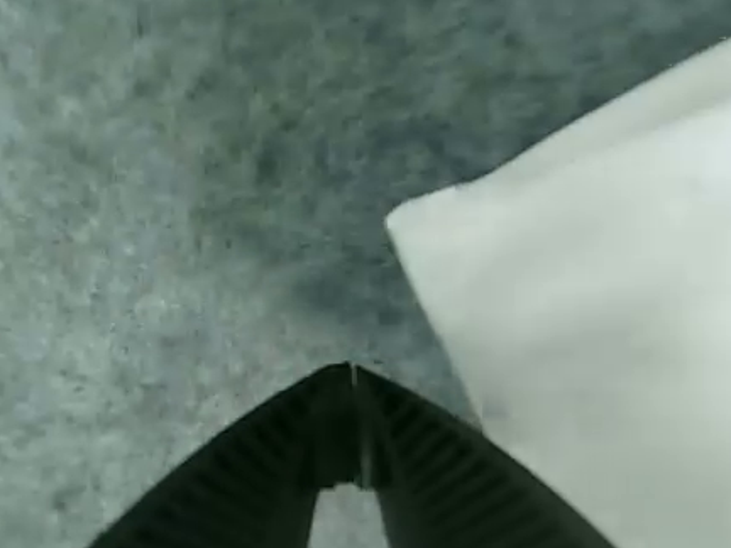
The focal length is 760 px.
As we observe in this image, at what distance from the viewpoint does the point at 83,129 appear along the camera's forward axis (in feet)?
0.434

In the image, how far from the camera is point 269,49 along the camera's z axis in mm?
125

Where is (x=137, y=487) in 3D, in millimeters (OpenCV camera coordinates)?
(-44, 41, 152)

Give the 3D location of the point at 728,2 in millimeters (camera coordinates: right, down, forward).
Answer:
(57, -42, 116)

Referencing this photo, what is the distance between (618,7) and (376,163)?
0.150 feet

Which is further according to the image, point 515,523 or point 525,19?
point 525,19

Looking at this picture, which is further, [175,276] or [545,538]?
[175,276]

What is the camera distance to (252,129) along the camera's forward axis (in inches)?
5.10

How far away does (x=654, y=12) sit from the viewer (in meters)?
0.118

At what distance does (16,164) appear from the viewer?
0.135 m

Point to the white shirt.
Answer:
[706, 290]

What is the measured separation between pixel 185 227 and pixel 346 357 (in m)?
0.037

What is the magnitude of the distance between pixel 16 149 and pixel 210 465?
2.70 inches

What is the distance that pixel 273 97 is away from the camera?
5.02 inches

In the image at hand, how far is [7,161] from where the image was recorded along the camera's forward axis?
0.444ft

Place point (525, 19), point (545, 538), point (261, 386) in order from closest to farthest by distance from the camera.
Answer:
point (545, 538) → point (525, 19) → point (261, 386)

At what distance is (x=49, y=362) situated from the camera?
0.478ft

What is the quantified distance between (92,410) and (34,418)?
0.038 feet
